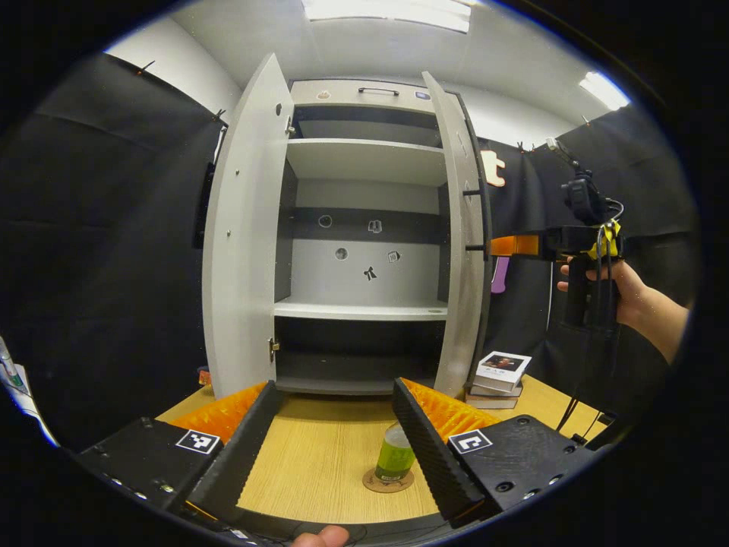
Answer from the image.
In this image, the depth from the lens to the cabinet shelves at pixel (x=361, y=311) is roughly 0.532 metres.
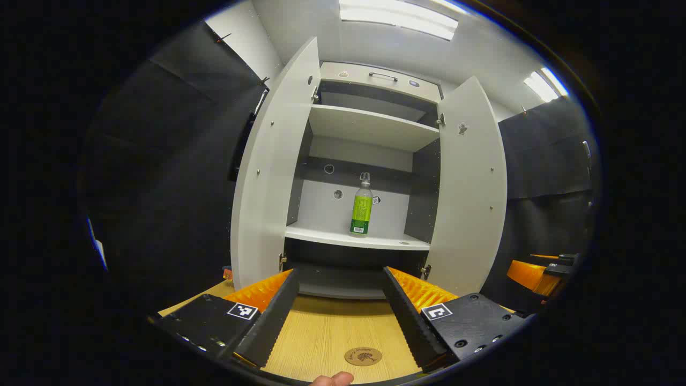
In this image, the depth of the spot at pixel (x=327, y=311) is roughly 0.485 metres.
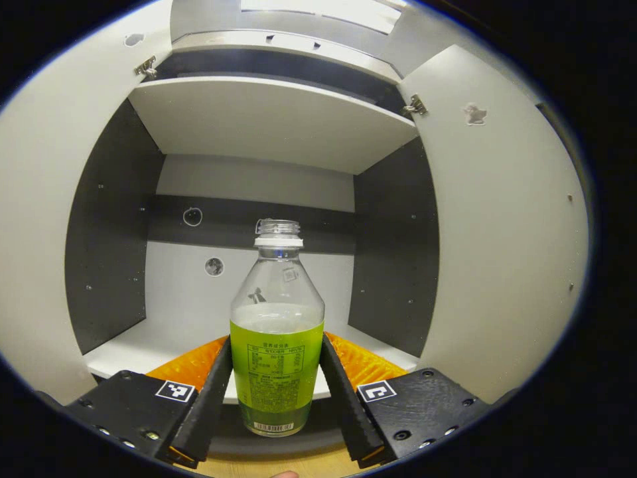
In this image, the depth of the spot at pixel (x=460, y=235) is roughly 0.231 metres.
